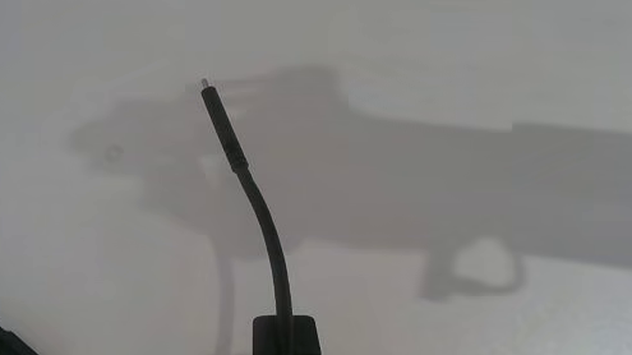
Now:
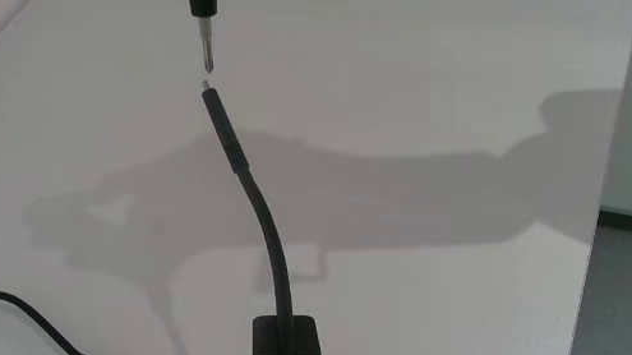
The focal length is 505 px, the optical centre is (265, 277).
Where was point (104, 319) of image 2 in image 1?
[24, 273]
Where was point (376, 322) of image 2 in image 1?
[382, 319]
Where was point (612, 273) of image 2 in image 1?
hidden
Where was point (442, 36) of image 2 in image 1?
out of view
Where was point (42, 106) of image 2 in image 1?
out of view
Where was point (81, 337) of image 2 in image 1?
out of view
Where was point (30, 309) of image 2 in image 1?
out of view
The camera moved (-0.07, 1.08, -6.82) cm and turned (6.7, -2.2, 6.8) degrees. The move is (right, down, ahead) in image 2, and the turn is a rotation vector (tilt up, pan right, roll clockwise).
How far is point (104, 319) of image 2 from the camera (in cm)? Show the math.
Match in image 1: (24, 273)
Lens distortion: small
Without the rotation = (24, 273) rotated by (-6.7, 2.2, -6.8) degrees = (50, 359)
Parallax in x = 50 − 104 = -54 px
Pixels from centre = 50 − 265 = -215 px
Depth = (focal length × move right − pixels from centre × move ahead) / parallax = (505 × (-0.07) − (-215) × (-6.82)) / (-54) = (-35.35 − 1466.3) / (-54) = -1501.65 / (-54) = 27.8 cm
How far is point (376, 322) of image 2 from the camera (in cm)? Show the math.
Match in image 1: (382, 319)
Lens distortion: small
Without the rotation = (382, 319) rotated by (-6.7, 2.2, -6.8) degrees = (412, 364)
Parallax in y = 364 − 322 = 42 px
Pixels from centre = 364 − 277 = 87 px
Depth = (focal length × move down − pixels from centre × move ahead) / parallax = (505 × 1.08 − 87 × (-6.82)) / 42 = (545.4 − (-593.34)) / 42 = 1138.74 / 42 = 27.1 cm
